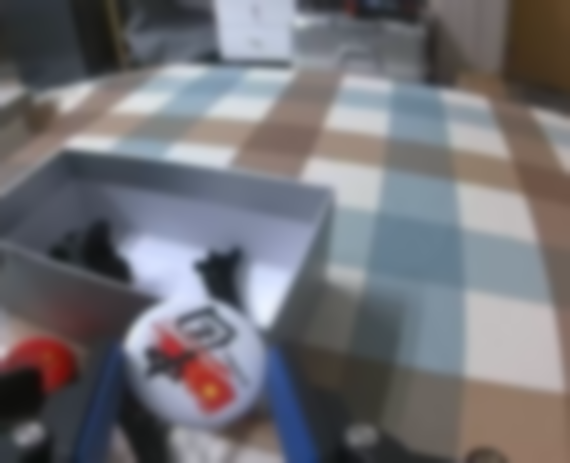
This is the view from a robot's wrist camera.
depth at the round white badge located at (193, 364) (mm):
115
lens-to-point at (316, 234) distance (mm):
198
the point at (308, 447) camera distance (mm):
75
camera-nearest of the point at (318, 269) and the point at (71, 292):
point at (71, 292)
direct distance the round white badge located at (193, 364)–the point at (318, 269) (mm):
111
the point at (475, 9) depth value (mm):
1337
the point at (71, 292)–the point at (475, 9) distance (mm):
1648
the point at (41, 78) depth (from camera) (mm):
1949
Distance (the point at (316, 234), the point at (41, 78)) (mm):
2330
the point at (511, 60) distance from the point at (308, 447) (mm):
2265
